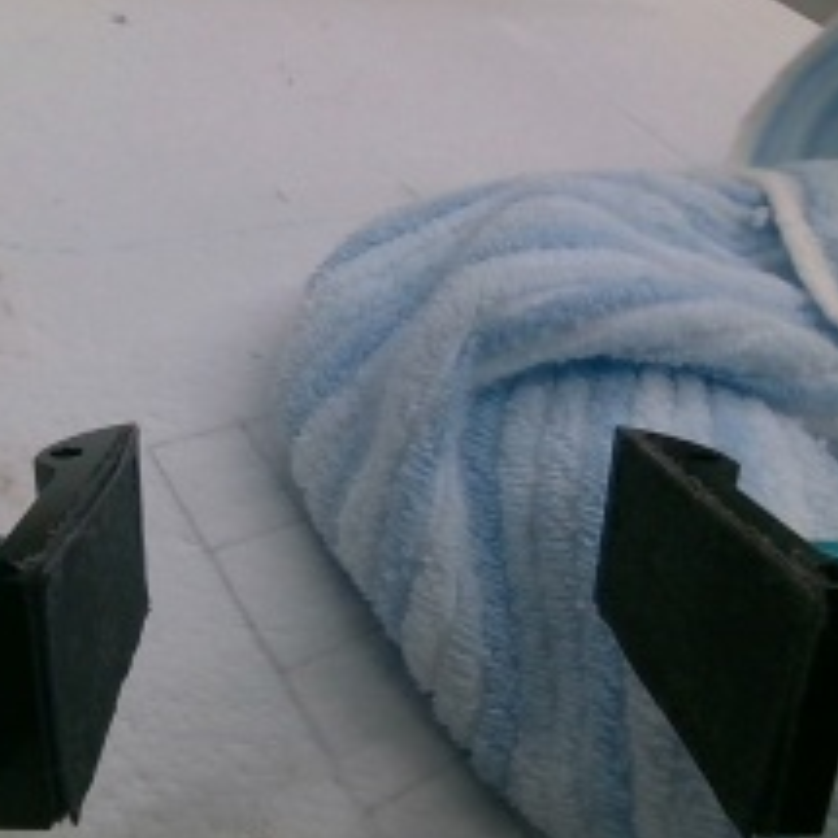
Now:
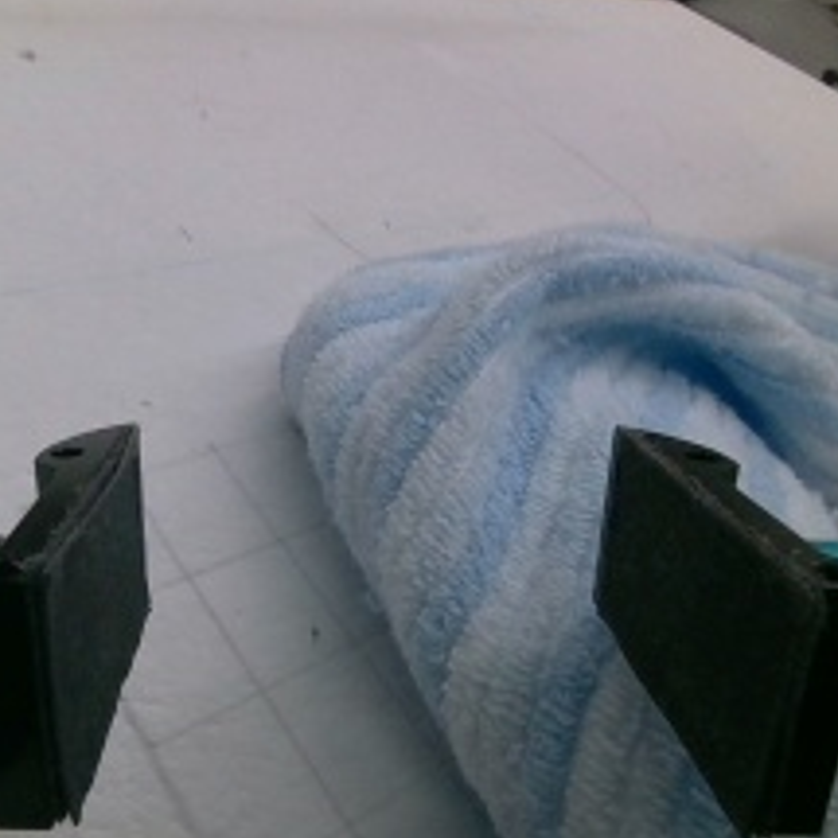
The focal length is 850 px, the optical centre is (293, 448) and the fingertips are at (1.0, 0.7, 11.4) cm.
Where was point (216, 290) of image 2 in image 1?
[313, 251]
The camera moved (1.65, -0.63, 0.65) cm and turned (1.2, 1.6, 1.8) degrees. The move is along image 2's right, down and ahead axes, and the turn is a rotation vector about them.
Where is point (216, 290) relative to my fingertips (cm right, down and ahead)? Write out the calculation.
Match in image 1: (313, 251)
Lens distortion: small
Corrected for the turn = (313, 251) rotated by (-1.2, -1.6, -1.8) degrees = (283, 270)
Parallax in x = 283 − 216 = 67 px
Pixels from centre = 283 − 293 = -10 px
Depth = (focal length × move right − pixels from centre × move ahead) ÷ parallax = (850 × 1.65 − (-10) × 0.65) ÷ 67 = (1402.5 − (-6.5)) ÷ 67 = 1409 ÷ 67 = 21.0 cm
Right of the camera = (x − centre x) × depth ÷ focal length = (216 − 293) × 21.0 ÷ 850 = -1.9 cm
Down from the camera = (y − centre y) × depth ÷ focal length = (290 − 448) × 21.0 ÷ 850 = -3.9 cm
Offset = (right, down, depth) − fingertips = (-1.9, -3.9, 21.0) − (1.0, 0.7, 11.4) = (-2.9, -4.6, 9.6) cm
Between the fingers? no
